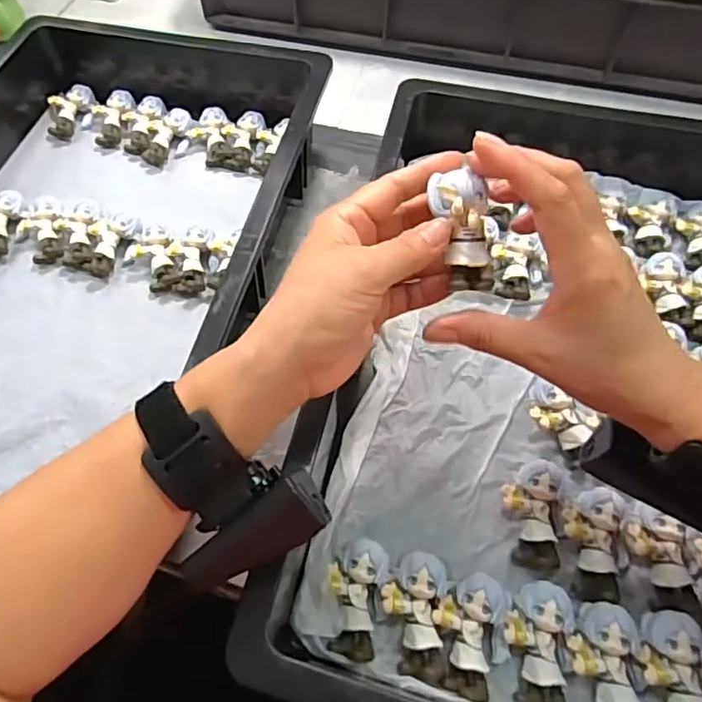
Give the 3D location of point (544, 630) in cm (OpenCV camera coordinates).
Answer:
(10.3, 14.9, 34.7)

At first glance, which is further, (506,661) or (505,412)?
(505,412)

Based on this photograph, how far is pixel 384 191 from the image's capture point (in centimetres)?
28.3

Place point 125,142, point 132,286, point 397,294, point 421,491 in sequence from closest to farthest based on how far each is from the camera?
point 397,294 < point 421,491 < point 132,286 < point 125,142

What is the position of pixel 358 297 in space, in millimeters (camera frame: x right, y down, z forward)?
(3, -24, 253)

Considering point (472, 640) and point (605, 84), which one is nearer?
point (472, 640)

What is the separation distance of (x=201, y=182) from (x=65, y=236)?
0.414 ft

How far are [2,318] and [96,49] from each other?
11.51 inches

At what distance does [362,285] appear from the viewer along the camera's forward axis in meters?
0.252

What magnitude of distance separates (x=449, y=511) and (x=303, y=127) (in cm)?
29.4

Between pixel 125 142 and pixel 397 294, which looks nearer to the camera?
pixel 397 294

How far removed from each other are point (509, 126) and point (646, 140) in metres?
0.114

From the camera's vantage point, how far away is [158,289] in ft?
1.467

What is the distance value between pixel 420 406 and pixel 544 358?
15.0cm

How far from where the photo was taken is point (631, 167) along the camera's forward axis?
0.511 metres

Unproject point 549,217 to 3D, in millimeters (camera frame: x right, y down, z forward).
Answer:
(86, -59, 256)

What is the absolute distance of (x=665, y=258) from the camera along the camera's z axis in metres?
0.452

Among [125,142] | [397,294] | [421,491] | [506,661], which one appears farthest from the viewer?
[125,142]

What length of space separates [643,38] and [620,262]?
15.06 inches

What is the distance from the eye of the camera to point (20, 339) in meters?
0.428

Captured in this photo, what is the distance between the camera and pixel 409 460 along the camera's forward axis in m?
0.404

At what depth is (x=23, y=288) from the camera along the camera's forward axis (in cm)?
44.7

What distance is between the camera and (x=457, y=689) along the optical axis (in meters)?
0.341
